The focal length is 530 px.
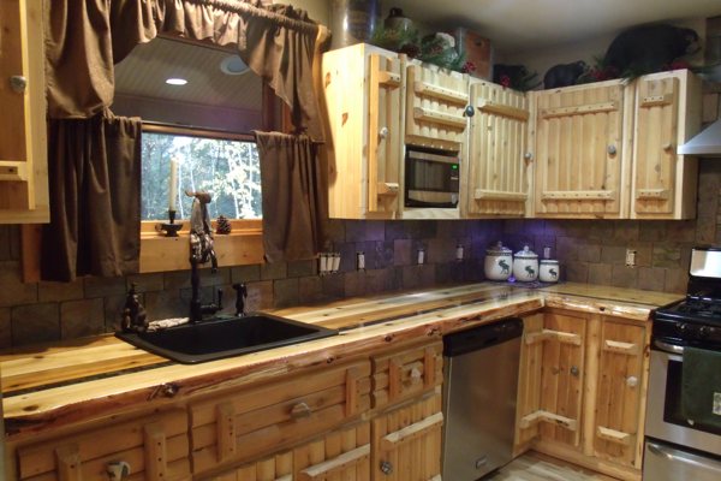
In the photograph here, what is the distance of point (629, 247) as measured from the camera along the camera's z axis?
3.46 m

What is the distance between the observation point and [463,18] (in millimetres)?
3227

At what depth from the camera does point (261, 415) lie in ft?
5.77

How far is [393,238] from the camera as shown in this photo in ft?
10.6

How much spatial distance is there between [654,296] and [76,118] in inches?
123

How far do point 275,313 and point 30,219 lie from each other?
1.17 m

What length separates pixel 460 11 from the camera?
311cm

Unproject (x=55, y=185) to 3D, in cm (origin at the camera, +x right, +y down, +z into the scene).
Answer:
(-105, -19, 182)

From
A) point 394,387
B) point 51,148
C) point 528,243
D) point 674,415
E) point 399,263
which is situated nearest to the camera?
point 51,148

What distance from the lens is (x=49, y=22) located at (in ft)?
5.90

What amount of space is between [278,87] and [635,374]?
2334 millimetres

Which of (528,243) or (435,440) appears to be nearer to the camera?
(435,440)

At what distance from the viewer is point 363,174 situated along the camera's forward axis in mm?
2531

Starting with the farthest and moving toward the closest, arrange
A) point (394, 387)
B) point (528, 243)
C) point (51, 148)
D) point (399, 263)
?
point (528, 243) > point (399, 263) > point (394, 387) > point (51, 148)

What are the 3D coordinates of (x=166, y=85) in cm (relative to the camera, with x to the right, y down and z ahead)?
(-82, -65, 225)

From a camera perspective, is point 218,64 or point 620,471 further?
point 620,471

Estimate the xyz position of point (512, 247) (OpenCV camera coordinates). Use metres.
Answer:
(1.16, 0.05, 4.04)

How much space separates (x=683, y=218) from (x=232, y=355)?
264 cm

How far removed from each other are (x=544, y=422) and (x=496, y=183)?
4.80 ft

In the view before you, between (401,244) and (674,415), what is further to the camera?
(401,244)

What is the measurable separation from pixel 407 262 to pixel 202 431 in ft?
6.34

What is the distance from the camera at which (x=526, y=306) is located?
2906 millimetres

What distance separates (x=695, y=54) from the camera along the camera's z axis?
3.22 metres
